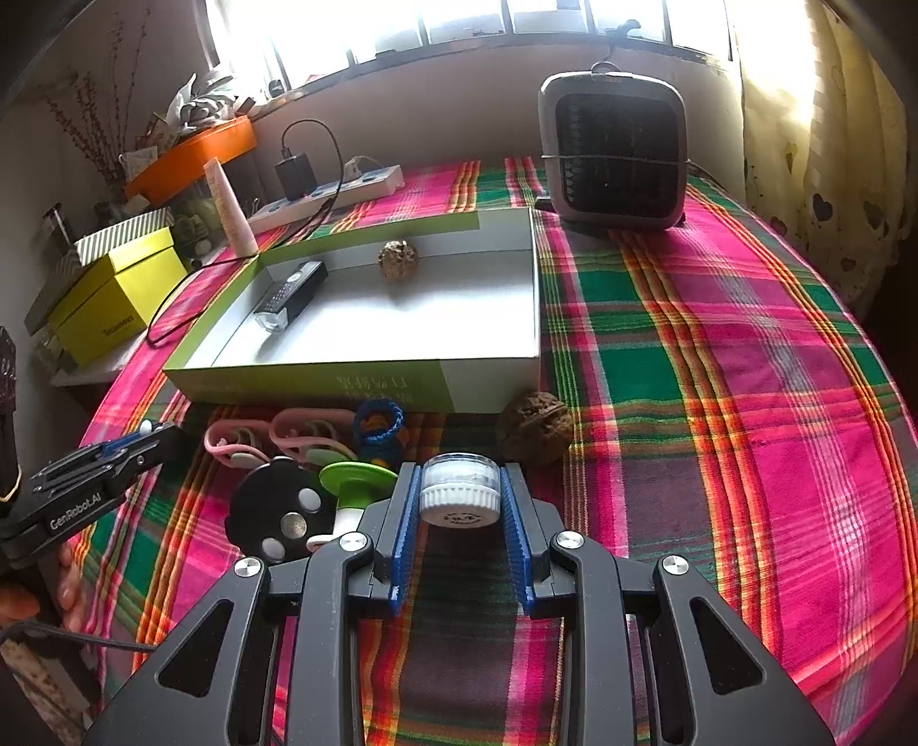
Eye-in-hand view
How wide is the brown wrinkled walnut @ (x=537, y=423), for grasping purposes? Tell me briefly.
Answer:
0.029 metres
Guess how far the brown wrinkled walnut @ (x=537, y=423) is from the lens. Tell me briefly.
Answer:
Looks like 0.123 metres.
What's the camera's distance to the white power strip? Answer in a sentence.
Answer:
That's 0.392 metres.
